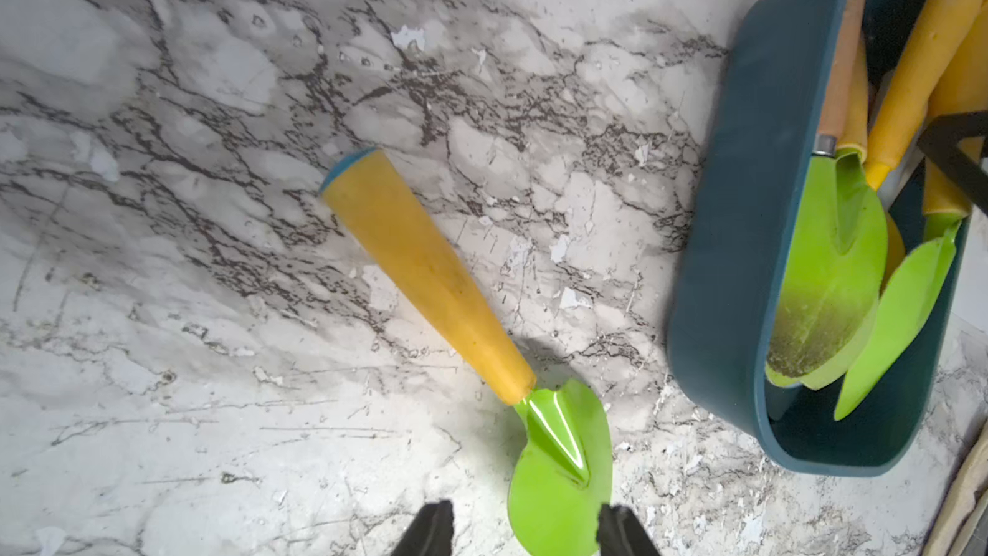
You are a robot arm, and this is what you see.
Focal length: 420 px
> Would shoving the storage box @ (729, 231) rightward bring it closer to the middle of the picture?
no
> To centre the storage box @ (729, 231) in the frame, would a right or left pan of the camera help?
right
